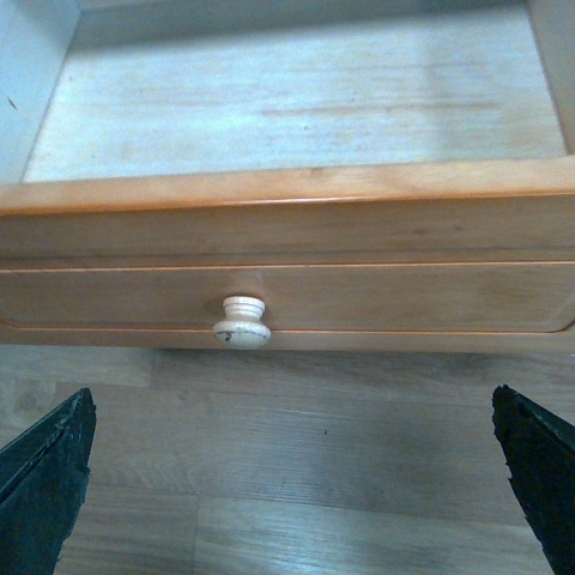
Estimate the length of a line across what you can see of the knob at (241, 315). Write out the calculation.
True size ≈ 2.3 cm
Edges: (241, 296), (241, 349)
Size in pixels = 349 − 296 = 53 px
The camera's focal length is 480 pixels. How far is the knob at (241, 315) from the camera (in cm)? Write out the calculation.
Depth = focal length × true size ÷ size in pixels = 480 × 2.3 ÷ 53 = 20.8 cm
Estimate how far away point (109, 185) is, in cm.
16.4
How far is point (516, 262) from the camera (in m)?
0.17
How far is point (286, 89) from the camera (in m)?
0.32
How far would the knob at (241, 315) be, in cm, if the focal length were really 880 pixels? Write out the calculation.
Depth = focal length × true size ÷ size in pixels = 880 × 2.3 ÷ 53 = 38.2 cm
